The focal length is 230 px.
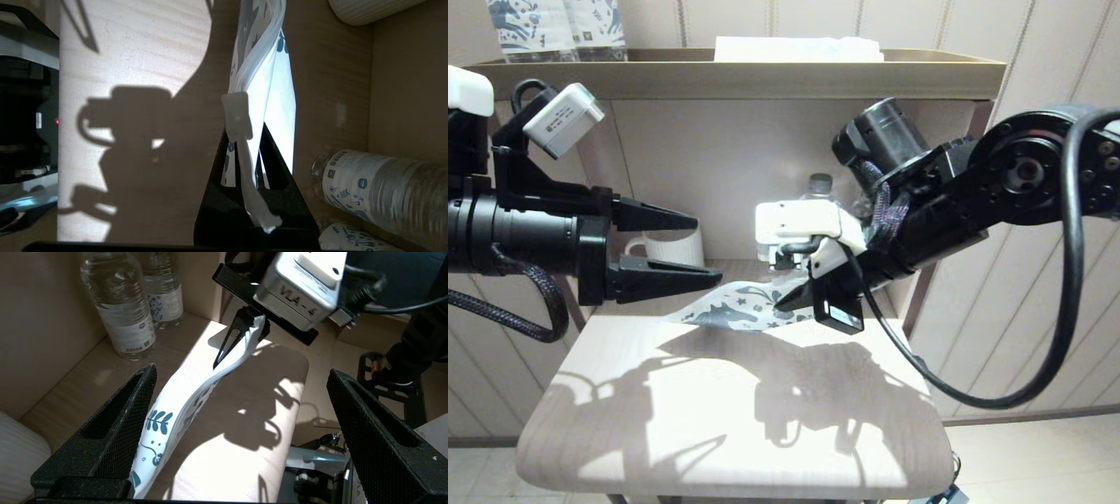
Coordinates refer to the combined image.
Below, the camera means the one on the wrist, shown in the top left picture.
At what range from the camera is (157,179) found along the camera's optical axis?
0.204 m

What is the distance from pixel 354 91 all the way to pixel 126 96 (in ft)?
0.883

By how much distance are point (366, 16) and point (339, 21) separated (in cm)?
3.2

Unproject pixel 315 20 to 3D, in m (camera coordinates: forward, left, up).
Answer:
(0.271, -0.111, 0.129)

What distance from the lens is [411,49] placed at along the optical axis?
0.807 ft

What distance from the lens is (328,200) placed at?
0.818 feet

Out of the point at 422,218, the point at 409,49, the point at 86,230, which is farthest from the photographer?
the point at 409,49

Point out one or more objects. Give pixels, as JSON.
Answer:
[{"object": "bag", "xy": [265, 80]}, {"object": "slim white toothbrush", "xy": [245, 165]}]

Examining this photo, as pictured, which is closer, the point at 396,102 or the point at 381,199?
the point at 381,199

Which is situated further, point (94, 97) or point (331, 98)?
point (331, 98)

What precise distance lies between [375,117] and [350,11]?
0.128m

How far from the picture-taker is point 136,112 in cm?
20.2

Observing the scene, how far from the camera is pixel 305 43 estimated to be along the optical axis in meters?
0.266

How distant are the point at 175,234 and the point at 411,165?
206 millimetres

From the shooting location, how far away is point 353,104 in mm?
286

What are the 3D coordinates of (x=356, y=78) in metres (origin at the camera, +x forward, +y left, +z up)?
(0.290, -0.171, 0.062)

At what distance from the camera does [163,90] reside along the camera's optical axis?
0.692 feet

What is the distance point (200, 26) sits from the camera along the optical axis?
0.733ft
